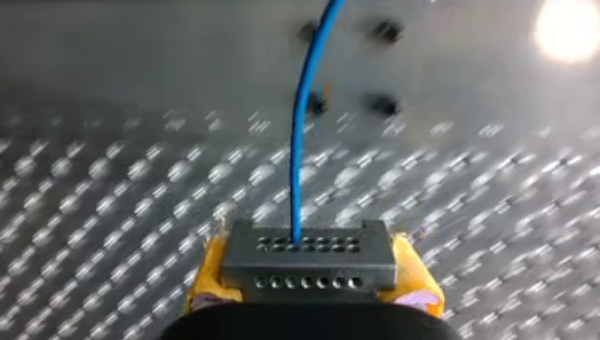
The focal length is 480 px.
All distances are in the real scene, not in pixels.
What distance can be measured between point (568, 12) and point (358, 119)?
0.09 metres

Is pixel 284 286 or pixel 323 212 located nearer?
pixel 284 286

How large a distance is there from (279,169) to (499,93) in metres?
0.10

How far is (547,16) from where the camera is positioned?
187 mm

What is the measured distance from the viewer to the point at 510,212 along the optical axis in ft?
0.71

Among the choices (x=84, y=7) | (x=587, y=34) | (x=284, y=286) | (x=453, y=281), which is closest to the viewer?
(x=284, y=286)

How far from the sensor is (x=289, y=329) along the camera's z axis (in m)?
0.08

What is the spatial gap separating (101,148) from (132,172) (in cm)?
1.8

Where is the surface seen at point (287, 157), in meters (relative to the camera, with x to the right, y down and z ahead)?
(-0.006, -0.005, 0.221)

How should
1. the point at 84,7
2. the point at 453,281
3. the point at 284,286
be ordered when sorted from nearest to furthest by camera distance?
the point at 284,286, the point at 84,7, the point at 453,281

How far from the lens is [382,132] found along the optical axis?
0.21 m

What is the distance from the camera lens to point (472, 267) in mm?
227

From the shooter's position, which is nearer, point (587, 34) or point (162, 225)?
point (587, 34)

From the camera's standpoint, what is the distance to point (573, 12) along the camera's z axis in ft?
0.61

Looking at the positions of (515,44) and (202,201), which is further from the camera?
(202,201)

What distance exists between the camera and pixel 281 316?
0.08 meters

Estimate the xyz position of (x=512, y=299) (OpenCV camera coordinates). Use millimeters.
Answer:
(102, 62, 230)

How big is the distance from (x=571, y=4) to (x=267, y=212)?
152mm

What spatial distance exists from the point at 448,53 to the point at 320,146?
0.215 feet

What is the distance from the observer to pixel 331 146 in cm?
21.7

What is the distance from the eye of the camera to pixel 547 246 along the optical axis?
0.22 metres

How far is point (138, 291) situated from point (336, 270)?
0.18 meters

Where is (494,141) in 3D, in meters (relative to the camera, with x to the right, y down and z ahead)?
(0.083, -0.012, 0.206)
